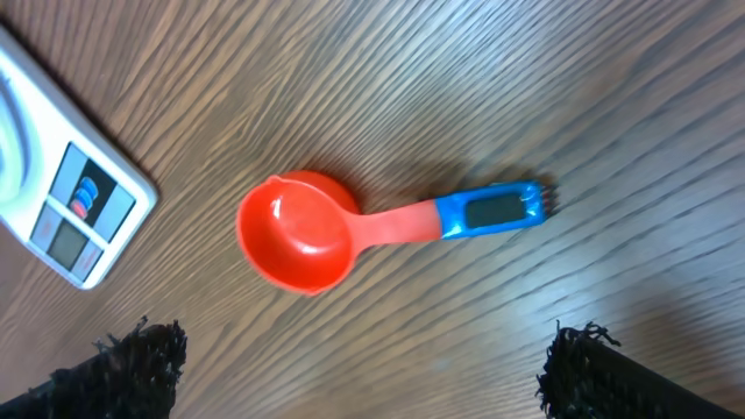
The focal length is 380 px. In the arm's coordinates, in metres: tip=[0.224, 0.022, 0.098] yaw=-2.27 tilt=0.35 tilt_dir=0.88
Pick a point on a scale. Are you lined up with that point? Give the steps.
Scale: pixel (78, 197)
Spot straight below the gripper: (438, 206)
Offset right in the image ≈ -0.258 m
Offset up in the image ≈ -0.035 m (as if seen from straight overhead; perspective puts the point's pixel above the landing spot)
Image right, in the arm's axes = (cos(yaw), sin(yaw)) = (cos(-2.27), sin(-2.27)) = (-0.644, -0.765)
Image up, in the arm's axes = (-sin(yaw), cos(yaw)) = (0.765, -0.644)
Move = offset right * image right + offset up * image up = -0.258 * (-0.644, -0.765) + (-0.035) * (0.765, -0.644) = (0.139, 0.220) m
Goal = tip + move = (0.224, 0.022) + (0.139, 0.220) = (0.363, 0.242) m
Length of the move = sqrt(0.139^2 + 0.220^2) = 0.260 m
Lined up (within 0.02 m)? 0.260 >= 0.02, so no
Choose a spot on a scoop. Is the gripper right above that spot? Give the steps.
Scoop: pixel (304, 231)
Spot straight below the gripper: (438, 206)
Offset right in the image ≈ -0.073 m
Offset up in the image ≈ -0.029 m
Image right, in the arm's axes = (cos(yaw), sin(yaw)) = (cos(-2.27), sin(-2.27)) = (-0.644, -0.765)
Image up, in the arm's axes = (-sin(yaw), cos(yaw)) = (0.765, -0.644)
Move = offset right * image right + offset up * image up = -0.073 * (-0.644, -0.765) + (-0.029) * (0.765, -0.644) = (0.025, 0.075) m
Goal = tip + move = (0.224, 0.022) + (0.025, 0.075) = (0.249, 0.097) m
Length of the move = sqrt(0.025^2 + 0.075^2) = 0.079 m
Lined up (within 0.02 m)? 0.079 >= 0.02, so no
